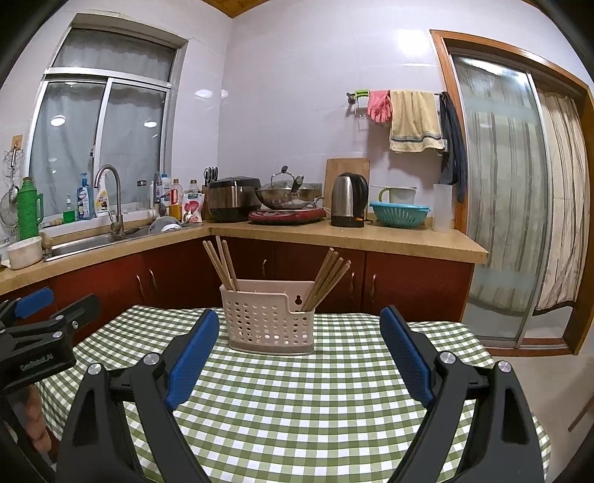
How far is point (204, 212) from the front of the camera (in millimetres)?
1305

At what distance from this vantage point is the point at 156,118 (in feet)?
4.24

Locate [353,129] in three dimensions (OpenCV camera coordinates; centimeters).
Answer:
(31.7, -70.2, 116.8)

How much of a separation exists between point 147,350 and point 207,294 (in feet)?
2.16

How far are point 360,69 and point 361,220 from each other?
3.288 ft

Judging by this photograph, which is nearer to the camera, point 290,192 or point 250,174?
point 290,192

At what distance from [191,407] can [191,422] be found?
3.5 cm

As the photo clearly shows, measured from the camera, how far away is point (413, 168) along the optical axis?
1.06 m

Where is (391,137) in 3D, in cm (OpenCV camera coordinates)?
(48.3, -59.1, 101.9)

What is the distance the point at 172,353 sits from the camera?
0.08 m

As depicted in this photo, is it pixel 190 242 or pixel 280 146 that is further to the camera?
pixel 280 146

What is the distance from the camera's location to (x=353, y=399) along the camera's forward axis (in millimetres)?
315

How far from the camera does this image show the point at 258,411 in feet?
0.97

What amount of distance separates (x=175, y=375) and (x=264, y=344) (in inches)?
15.87

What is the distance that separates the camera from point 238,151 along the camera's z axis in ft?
5.15

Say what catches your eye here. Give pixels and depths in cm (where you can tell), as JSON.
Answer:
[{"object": "green checked tablecloth", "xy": [308, 401], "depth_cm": 31.8}, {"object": "pale perforated utensil holder", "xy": [269, 320], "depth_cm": 42.5}, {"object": "L-shaped counter", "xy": [371, 238], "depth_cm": 71.7}, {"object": "sliding glass door", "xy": [501, 201]}]

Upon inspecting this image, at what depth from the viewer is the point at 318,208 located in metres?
1.14

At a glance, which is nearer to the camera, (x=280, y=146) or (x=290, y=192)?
(x=290, y=192)
